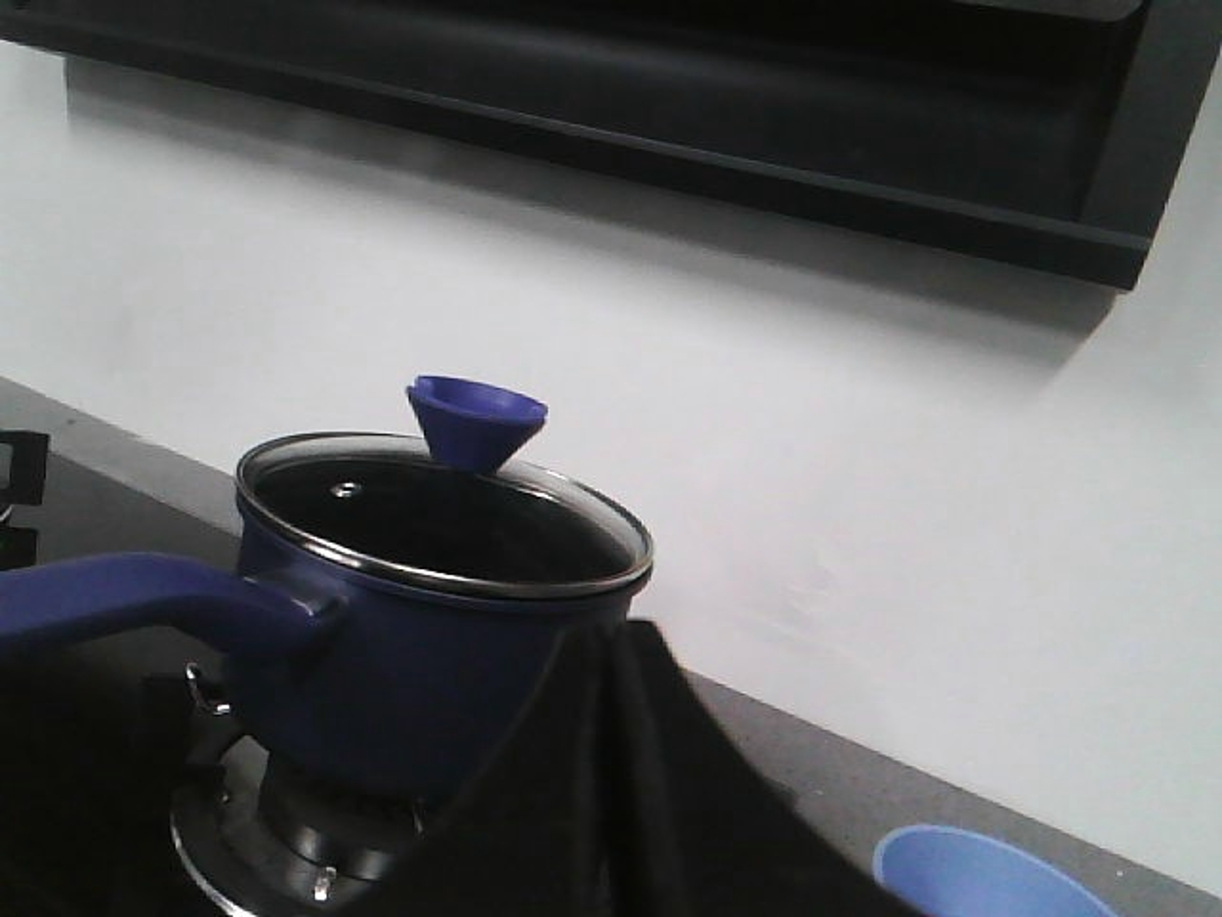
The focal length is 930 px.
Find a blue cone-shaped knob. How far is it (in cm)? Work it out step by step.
Location: (478, 417)
Opposite edges: (413, 411), (528, 440)
Size in pixels = sqrt((528 - 413)^2 + (440 - 411)^2) = 119 px
Actual size: about 5.0 cm
Depth = focal length * actual size / size in pixels = 930 * 5.0 / 119 = 39.1 cm
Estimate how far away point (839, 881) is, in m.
0.062
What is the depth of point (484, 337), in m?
0.700
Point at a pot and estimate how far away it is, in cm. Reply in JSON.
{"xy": [411, 633], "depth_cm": 32.2}
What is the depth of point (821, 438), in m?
0.603
